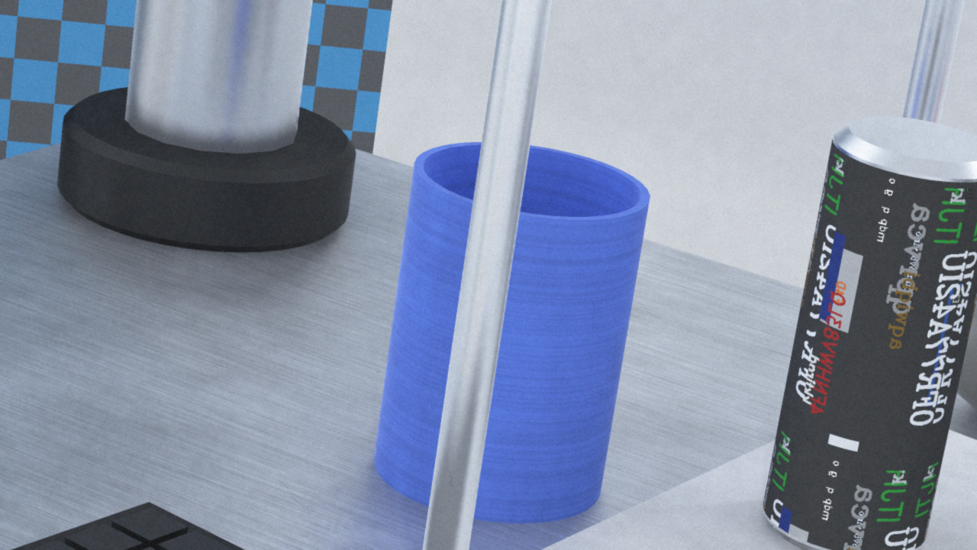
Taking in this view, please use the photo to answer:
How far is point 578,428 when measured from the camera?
88.0cm

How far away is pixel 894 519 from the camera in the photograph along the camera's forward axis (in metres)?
0.84

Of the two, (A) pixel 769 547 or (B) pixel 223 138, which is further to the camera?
(B) pixel 223 138

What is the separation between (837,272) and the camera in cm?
82.5

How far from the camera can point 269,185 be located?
1.08m

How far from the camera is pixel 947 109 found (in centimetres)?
129.5

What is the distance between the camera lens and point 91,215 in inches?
43.14

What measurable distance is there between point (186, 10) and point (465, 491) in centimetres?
37.0

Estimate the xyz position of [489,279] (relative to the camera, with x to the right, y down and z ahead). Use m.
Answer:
(0.000, 0.001, 0.748)

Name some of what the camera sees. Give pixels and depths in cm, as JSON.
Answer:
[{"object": "can", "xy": [878, 338], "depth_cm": 82.3}]

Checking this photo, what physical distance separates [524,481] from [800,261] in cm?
50.1

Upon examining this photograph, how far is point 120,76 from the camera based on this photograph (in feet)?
10.01

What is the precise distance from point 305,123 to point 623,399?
0.751 feet

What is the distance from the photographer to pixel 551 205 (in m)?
0.92

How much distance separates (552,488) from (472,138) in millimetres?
568

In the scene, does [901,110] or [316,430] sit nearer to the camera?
[316,430]

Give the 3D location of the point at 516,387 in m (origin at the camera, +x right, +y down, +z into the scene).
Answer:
(0.009, 0.036, 0.866)

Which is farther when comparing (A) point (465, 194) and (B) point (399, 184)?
(B) point (399, 184)
